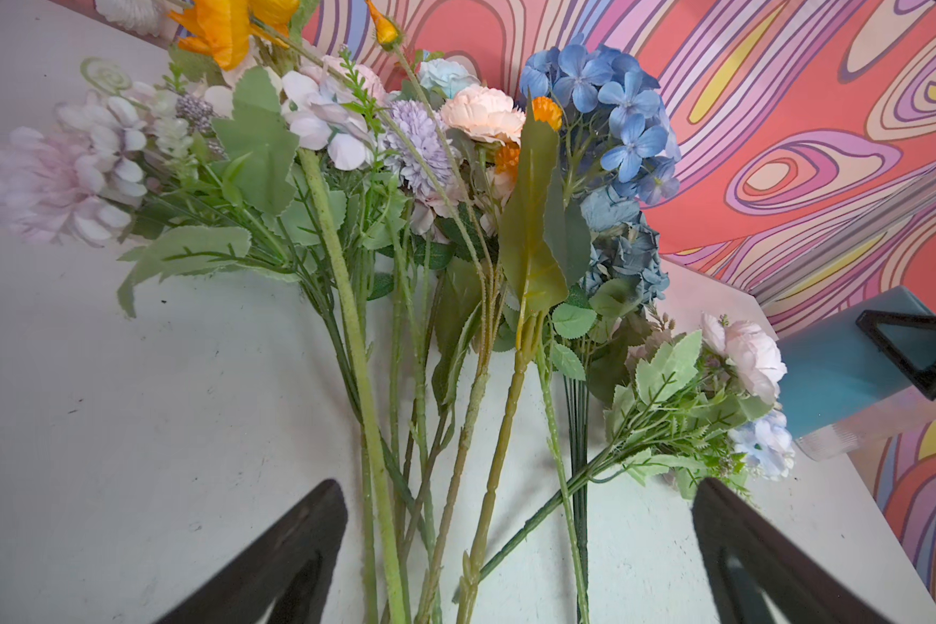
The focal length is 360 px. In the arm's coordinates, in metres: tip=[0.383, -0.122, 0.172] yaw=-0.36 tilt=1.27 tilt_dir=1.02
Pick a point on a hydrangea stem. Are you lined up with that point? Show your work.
Hydrangea stem: at (309, 158)
Going straight down, the gripper lands at: (361, 583)
Offset right in the picture: about -0.103 m
Offset up in the picture: about 0.173 m
Picture right, in the arm's axes = (cos(yaw), sin(yaw)) = (cos(-0.36), sin(-0.36)) = (0.936, -0.352)
Picture up, in the arm's axes = (-sin(yaw), cos(yaw)) = (0.352, 0.936)
Move = offset right * picture right + offset up * picture up = -0.103 * (0.936, -0.352) + 0.173 * (0.352, 0.936) = (-0.036, 0.198) m
Goal = tip + move = (0.383, -0.122) + (-0.036, 0.198) = (0.347, 0.076) m
Distance to move = sqrt((-0.036)^2 + 0.198^2) = 0.201 m
Lined up (within 0.02 m)? 0.201 >= 0.02, so no
